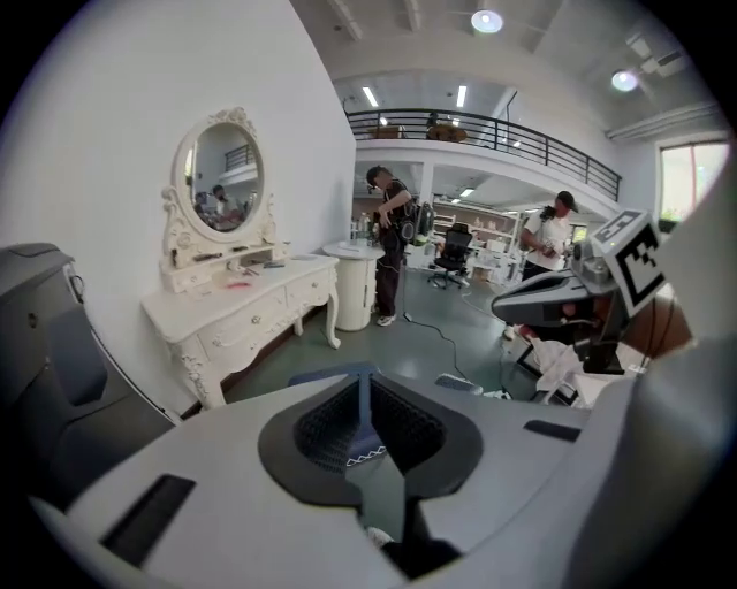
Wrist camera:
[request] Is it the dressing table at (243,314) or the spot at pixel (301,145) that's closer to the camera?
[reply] dressing table at (243,314)
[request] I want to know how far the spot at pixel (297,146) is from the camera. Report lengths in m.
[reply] 1.009
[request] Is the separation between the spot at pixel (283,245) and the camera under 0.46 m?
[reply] no
